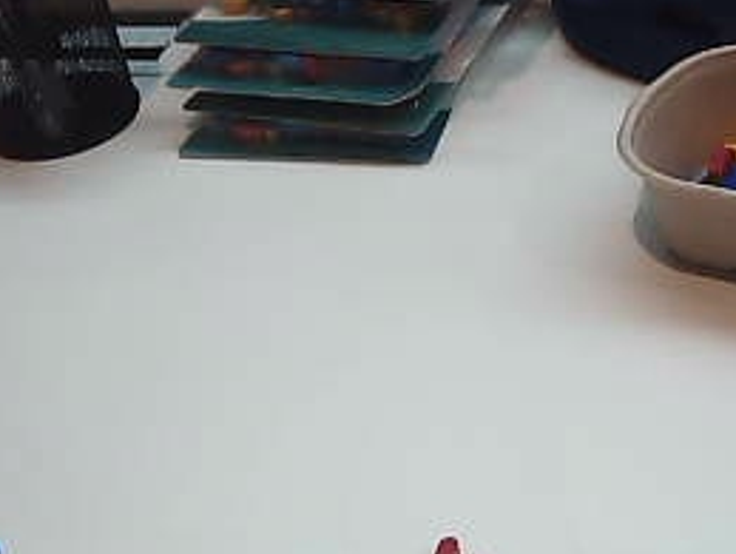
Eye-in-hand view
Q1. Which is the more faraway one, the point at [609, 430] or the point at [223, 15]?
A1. The point at [223, 15].

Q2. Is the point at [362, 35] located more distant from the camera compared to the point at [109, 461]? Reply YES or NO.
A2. YES.

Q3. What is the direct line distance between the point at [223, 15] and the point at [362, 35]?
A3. 79 mm.

